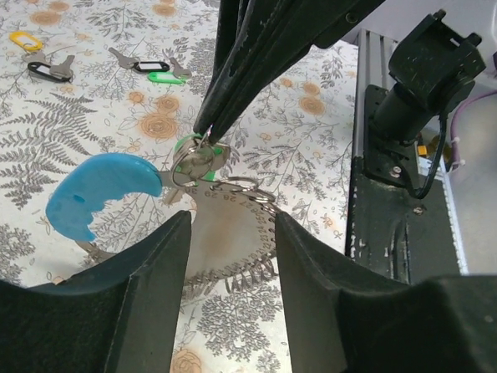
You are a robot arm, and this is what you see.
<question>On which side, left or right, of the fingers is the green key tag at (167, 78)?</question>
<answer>My answer: left.</answer>
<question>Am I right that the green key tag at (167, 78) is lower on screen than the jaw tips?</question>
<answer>No.</answer>
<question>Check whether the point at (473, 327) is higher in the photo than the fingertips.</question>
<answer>No.</answer>
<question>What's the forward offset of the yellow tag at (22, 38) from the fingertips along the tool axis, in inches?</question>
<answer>About 12.8 in along the axis.</answer>
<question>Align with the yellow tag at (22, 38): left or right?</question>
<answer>Easy: left.</answer>
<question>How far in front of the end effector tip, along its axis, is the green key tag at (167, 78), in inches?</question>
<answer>11.6 in from the fingertips.</answer>
